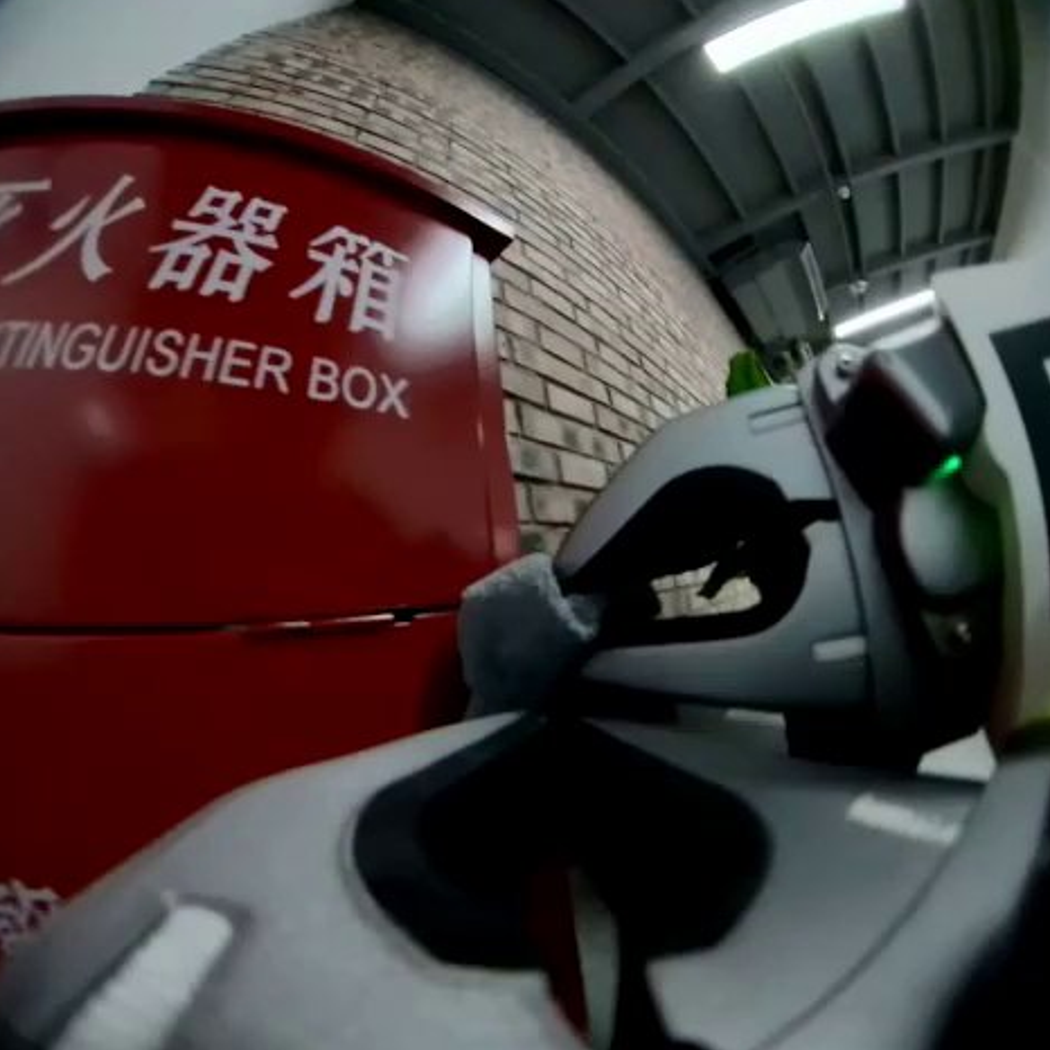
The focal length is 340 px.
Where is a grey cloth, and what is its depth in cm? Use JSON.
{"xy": [523, 632], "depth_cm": 10.1}
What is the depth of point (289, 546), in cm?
9.1
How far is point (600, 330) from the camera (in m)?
0.676
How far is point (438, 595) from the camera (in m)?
0.123
